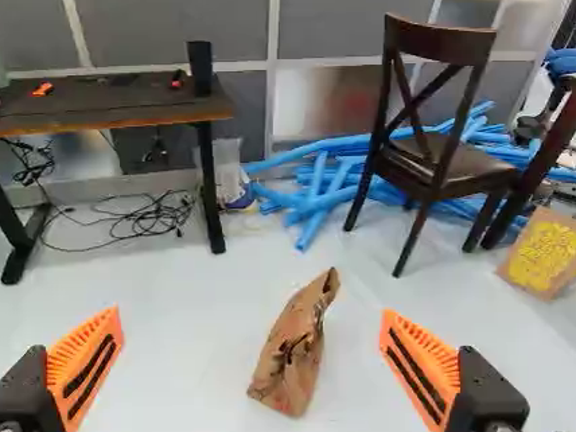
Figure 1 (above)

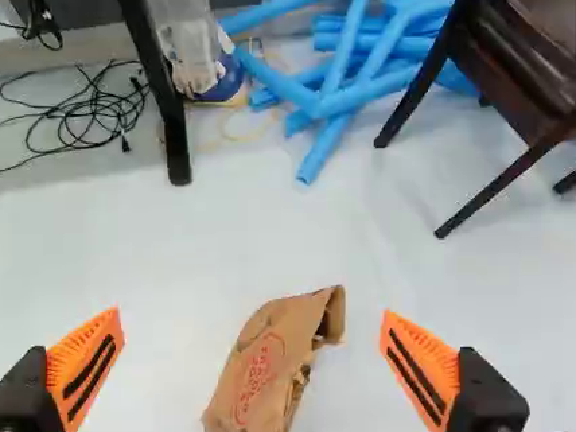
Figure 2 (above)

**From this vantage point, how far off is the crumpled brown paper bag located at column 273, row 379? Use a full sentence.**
Along the camera's viewing axis, the crumpled brown paper bag located at column 273, row 379 is 0.53 meters out.

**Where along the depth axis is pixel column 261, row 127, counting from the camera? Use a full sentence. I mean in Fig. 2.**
The camera is separated from pixel column 261, row 127 by 1.14 meters.

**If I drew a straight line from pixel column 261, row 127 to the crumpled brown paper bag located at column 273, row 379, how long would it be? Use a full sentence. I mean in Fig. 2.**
distance from pixel column 261, row 127 to the crumpled brown paper bag located at column 273, row 379 is roughly 0.85 meters

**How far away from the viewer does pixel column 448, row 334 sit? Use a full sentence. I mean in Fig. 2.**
The depth of pixel column 448, row 334 is 0.87 meters.

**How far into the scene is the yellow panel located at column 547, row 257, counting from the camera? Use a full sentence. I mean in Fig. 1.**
Along the camera's viewing axis, the yellow panel located at column 547, row 257 is 1.39 meters out.

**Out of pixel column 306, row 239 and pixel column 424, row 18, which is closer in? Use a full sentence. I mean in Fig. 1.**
Between pixel column 424, row 18 and pixel column 306, row 239, the nearer to the camera turns out to be pixel column 306, row 239.

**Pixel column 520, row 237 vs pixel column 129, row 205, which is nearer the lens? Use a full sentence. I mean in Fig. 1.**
Of pixel column 520, row 237 and pixel column 129, row 205, the one in front from the camera's view is pixel column 520, row 237.

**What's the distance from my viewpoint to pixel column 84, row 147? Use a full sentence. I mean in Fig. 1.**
The distance between the camera and pixel column 84, row 147 comes out to 1.60 meters.

